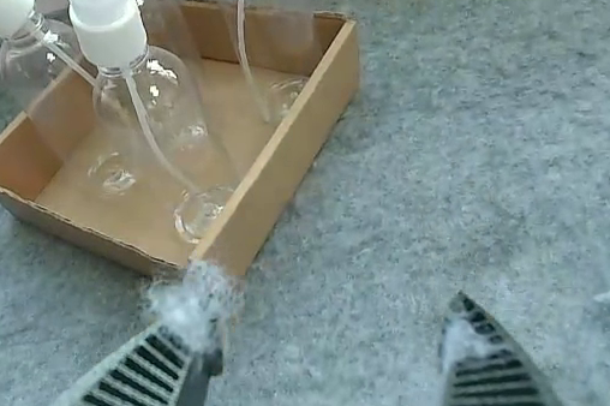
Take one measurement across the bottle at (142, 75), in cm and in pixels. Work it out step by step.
Real size ≈ 3.6 cm
Edge pixels: (94, 104), (176, 57)
Size in the image = √((176 - 94)² + (104 - 57)²) = 95 px
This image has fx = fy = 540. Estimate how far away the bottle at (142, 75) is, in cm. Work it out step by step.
Depth = focal length · real size / size in the image = 540 · 3.6 / 95 = 20.5 cm
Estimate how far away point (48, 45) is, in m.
0.232
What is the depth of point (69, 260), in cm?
28.1
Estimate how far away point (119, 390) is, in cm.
9.4
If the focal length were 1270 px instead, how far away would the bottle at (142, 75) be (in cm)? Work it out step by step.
Depth = focal length · real size / size in the image = 1270 · 3.6 / 95 = 48.1 cm
